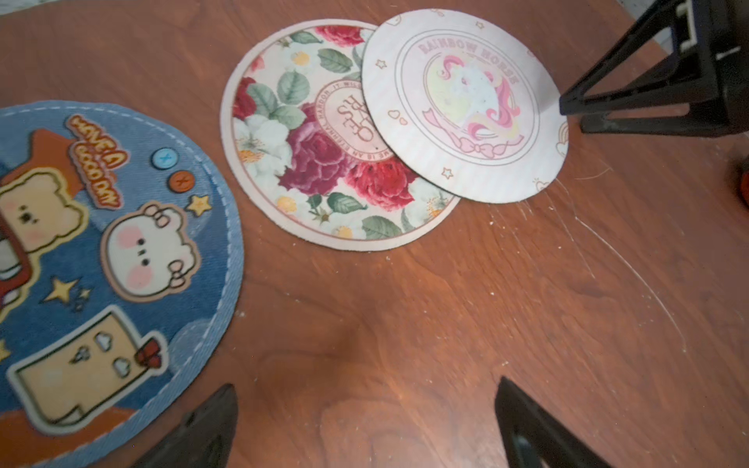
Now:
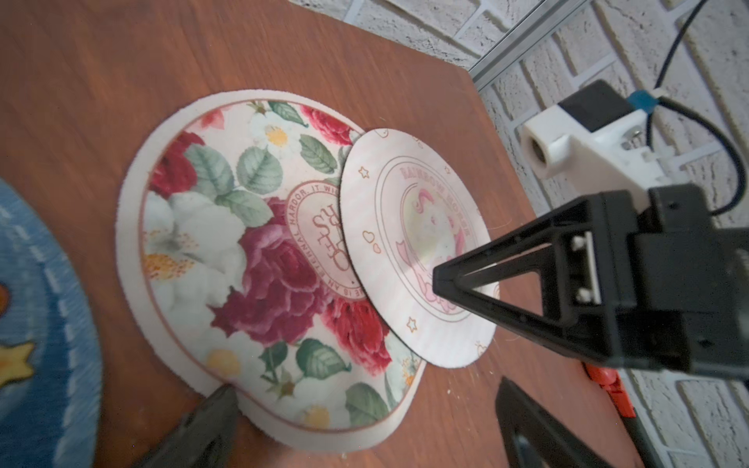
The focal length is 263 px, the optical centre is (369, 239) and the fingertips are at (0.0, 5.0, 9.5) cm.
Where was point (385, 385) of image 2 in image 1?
[402, 216]
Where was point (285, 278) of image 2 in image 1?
[317, 158]
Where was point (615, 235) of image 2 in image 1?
out of view
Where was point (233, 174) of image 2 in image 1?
[276, 96]
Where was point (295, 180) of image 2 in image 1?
[319, 85]
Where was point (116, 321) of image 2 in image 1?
[235, 185]
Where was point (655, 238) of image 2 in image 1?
out of view
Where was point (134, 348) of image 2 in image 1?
[242, 196]
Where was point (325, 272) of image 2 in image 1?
[350, 146]
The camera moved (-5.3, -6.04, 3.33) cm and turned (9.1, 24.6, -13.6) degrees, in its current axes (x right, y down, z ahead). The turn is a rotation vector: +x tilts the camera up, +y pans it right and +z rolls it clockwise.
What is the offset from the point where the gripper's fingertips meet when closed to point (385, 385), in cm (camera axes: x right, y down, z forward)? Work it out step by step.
Same point in image 1: (402, 216)
Lens distortion: small, but non-square pixels can throw off triangulation
Estimated depth ~ 14.0 cm
Right of the camera ~ 0.9 cm
Down from the camera ~ 7.3 cm
From the fingertips = (right, down, depth) - fingertips = (0.9, 7.3, 14.0) - (0.0, 5.0, 9.5) = (0.9, 2.3, 4.5) cm
Would closing now pinch that exact spot? no
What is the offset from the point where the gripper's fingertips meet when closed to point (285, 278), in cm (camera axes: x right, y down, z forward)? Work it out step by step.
Same point in image 1: (317, 158)
Lens distortion: small
Corrected for the turn = (317, 158) rotated by (-9.1, -24.6, 13.6) degrees = (207, 166)
Parallax in y = 166 - 278 = -112 px
Pixels from centre = 166 - 239 = -73 px
Depth = (focal length * move down - pixels from centre * move ahead) / parallax = (263 * (-6.04) - (-73) * 3.33) / (-112) = (-1588.52 - (-243.09)) / (-112) = -1345.43 / (-112) = 12.0 cm
Right of the camera = (x - centre x) * depth / focal length = (285 - 369) * 12.0 / 263 = -3.8 cm
Down from the camera = (y - centre y) * depth / focal length = (278 - 239) * 12.0 / 263 = 1.8 cm
From the fingertips = (right, down, depth) - fingertips = (-3.8, 1.8, 12.0) - (0.0, 5.0, 9.5) = (-3.8, -3.2, 2.5) cm
Would closing now pinch that exact spot? no
